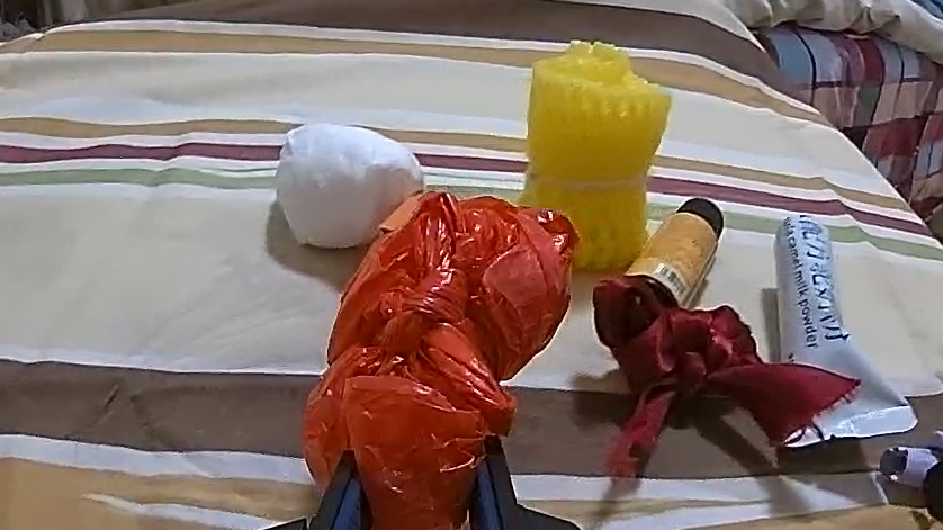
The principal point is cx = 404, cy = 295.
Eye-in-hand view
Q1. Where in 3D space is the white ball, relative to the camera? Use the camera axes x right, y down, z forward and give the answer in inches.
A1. (-0.8, -1.4, 8.5)

